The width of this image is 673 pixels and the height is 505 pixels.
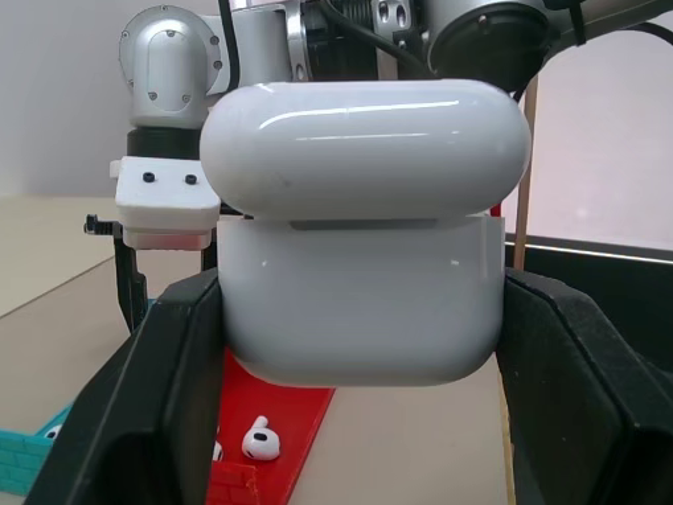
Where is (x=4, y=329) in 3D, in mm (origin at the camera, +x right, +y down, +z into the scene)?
(-259, 60, 387)

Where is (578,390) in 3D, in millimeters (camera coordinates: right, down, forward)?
(31, 18, 67)

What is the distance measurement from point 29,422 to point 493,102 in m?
0.29

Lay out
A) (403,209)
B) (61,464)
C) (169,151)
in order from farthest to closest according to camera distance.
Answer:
1. (169,151)
2. (403,209)
3. (61,464)

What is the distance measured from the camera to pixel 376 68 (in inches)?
12.14

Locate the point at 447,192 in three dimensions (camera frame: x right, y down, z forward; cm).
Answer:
(1.6, -0.9, 7.8)

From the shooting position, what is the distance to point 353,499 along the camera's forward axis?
213 mm

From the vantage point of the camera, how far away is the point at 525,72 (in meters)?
0.29

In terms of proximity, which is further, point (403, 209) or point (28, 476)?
point (28, 476)

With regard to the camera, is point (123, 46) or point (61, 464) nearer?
point (61, 464)

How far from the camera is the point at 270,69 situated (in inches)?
11.74

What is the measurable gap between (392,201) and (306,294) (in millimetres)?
21

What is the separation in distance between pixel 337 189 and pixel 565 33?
266 millimetres

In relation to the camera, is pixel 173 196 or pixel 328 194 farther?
pixel 173 196

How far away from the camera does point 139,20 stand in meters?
0.28

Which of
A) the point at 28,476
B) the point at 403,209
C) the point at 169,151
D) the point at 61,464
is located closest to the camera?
the point at 61,464

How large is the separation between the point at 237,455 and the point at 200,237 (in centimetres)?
10.7

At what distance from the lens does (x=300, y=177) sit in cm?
7.6

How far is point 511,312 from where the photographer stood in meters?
0.09

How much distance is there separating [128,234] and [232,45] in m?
0.13

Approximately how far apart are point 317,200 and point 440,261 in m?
0.02

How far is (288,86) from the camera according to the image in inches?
3.09

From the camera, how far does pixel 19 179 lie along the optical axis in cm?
84.1
